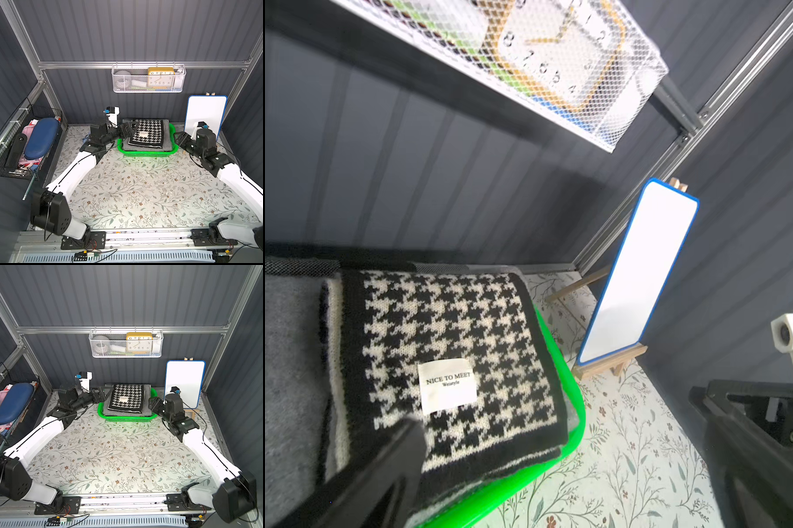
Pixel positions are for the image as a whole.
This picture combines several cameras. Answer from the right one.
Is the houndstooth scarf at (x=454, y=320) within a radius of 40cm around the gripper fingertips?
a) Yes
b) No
a
